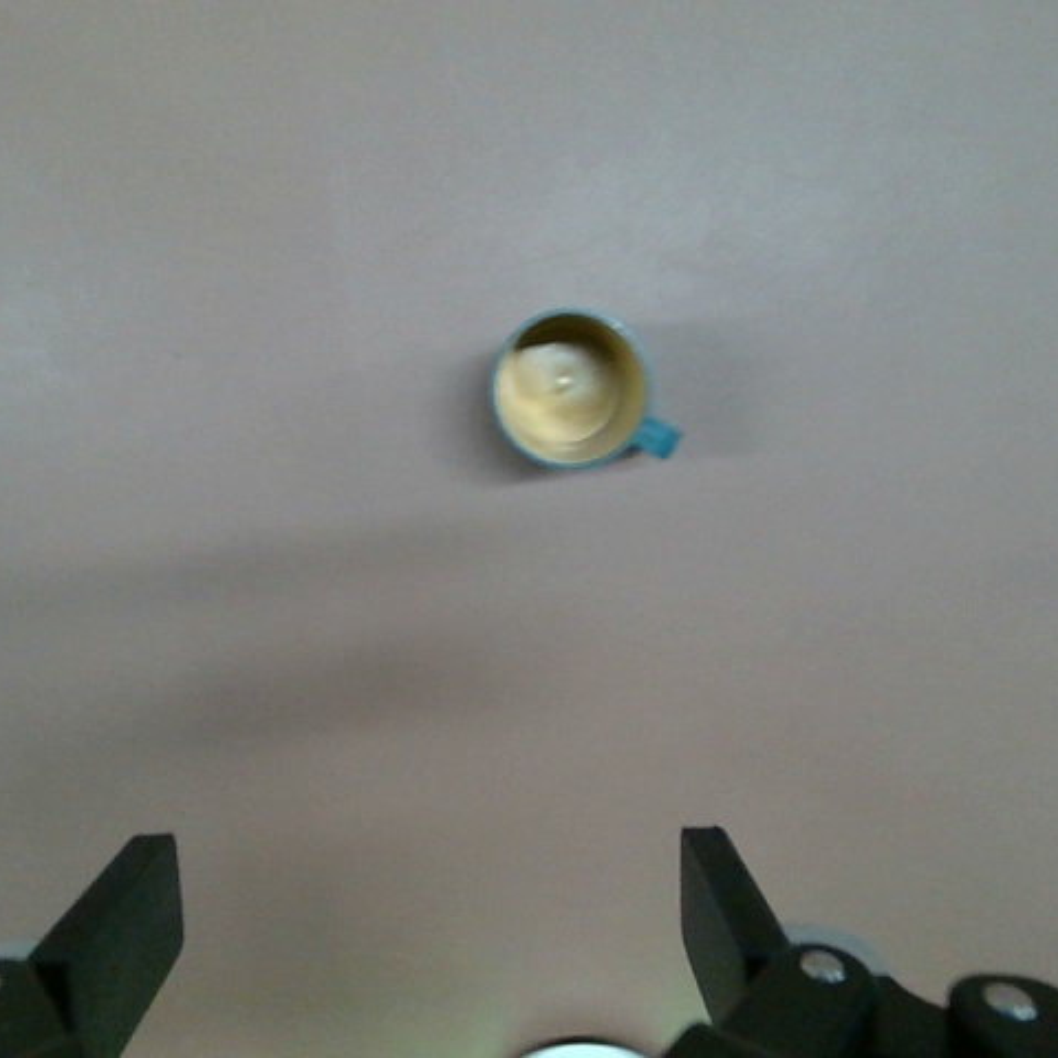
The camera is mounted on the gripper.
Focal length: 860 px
**Please work out how wide the cup is. Reply in plain English.**
That'd be about 95 millimetres.

**Find the depth of the cup. Reply in plain English.**
Close to 531 millimetres.

